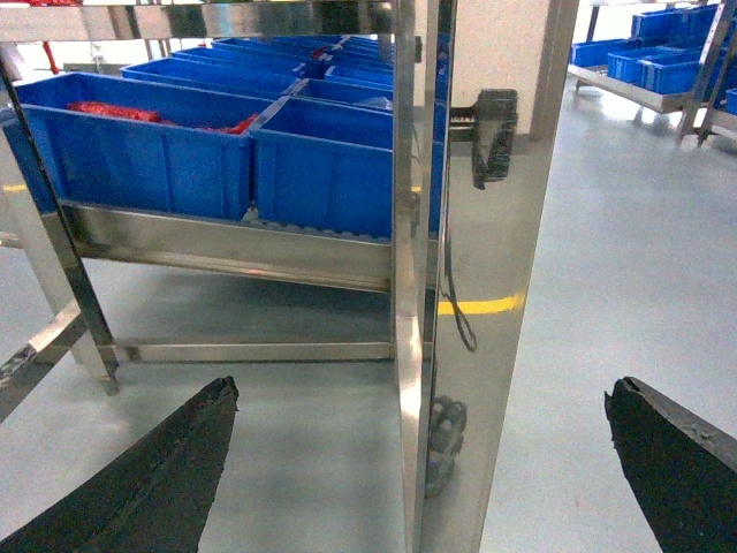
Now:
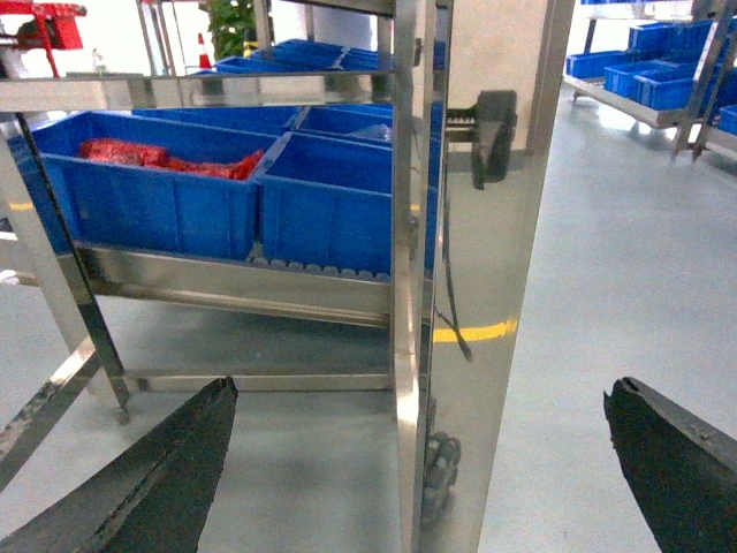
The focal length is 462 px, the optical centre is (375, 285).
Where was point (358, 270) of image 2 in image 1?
[358, 233]
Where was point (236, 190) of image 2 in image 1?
[229, 144]
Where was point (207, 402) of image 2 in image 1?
on the gripper
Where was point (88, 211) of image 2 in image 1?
[73, 167]
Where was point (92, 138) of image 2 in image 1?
[80, 100]
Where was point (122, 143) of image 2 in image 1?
[112, 106]
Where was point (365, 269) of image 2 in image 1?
[365, 231]
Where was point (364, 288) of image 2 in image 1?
[363, 250]
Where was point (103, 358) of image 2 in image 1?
[90, 325]
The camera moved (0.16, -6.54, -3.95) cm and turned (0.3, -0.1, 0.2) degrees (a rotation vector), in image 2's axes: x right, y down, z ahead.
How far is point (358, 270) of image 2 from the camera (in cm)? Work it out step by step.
Match in image 1: (358, 233)
Lens distortion: small
With the camera's turn undone = (358, 233) rotated by (-0.3, 0.1, -0.2) degrees = (359, 236)
Parallax in y = 236 - 270 = -34 px
Pixels from centre = 236 - 285 = -49 px
Depth = (focal length × move down - pixels from centre × move ahead) / parallax = (462 × (-6.54) - (-49) × (-3.95)) / (-34) = (-3021.48 - 193.55) / (-34) = -3215.03 / (-34) = 94.6 cm
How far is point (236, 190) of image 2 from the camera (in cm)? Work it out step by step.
Match in image 1: (229, 144)
Lens distortion: small
With the camera's turn undone = (229, 144) rotated by (-0.3, 0.1, -0.2) degrees = (230, 147)
Parallax in y = 147 - 190 = -43 px
Pixels from centre = 147 - 285 = -138 px
Depth = (focal length × move down - pixels from centre × move ahead) / parallax = (462 × (-6.54) - (-138) × (-3.95)) / (-43) = (-3021.48 - 545.1) / (-43) = -3566.58 / (-43) = 82.9 cm
